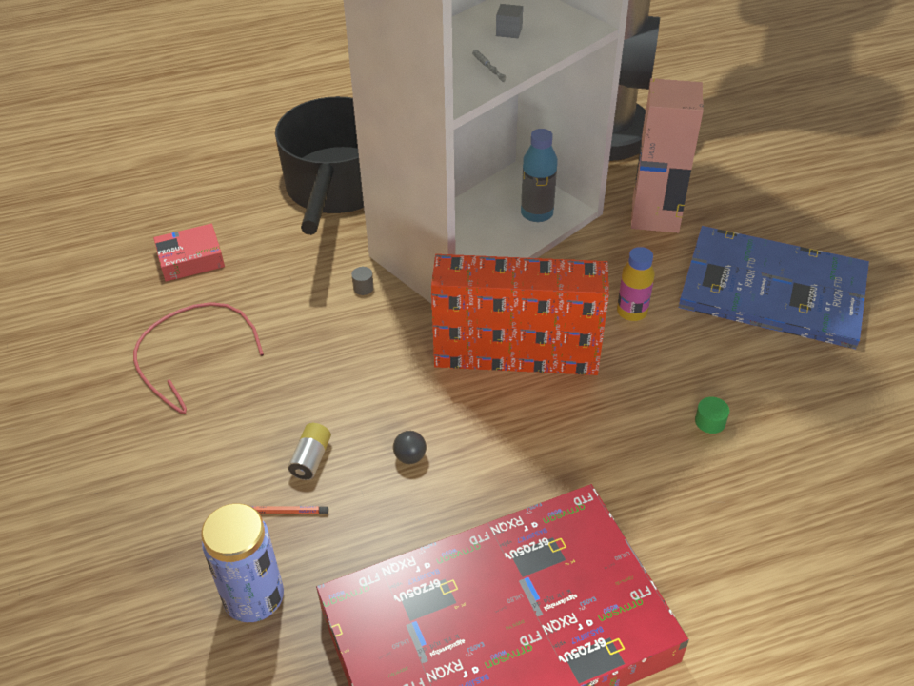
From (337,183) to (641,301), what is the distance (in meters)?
0.477

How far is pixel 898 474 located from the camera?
3.867 feet

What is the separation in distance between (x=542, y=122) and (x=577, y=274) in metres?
0.369

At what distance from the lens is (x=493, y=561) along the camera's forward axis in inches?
41.23

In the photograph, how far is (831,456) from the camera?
3.925 feet

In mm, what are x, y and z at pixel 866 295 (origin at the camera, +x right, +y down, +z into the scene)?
(563, -65, 1381)

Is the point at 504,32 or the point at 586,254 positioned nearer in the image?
the point at 504,32

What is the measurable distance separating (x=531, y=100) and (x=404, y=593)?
0.773 metres

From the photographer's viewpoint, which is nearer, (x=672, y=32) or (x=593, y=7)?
(x=593, y=7)

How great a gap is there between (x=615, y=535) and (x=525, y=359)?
29.0 centimetres

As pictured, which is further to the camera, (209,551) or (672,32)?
(672,32)

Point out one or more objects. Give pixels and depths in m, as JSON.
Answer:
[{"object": "pot", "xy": [321, 142], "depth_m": 1.606}, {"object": "jar", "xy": [242, 562], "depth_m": 0.973}]

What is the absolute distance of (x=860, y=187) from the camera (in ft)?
5.060

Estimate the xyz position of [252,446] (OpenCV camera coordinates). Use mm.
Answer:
(-247, 125, 1216)

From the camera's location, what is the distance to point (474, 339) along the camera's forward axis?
1.255 metres

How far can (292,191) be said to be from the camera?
1.518 m

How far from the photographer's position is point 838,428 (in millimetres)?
1225

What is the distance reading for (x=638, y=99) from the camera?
5.609 ft
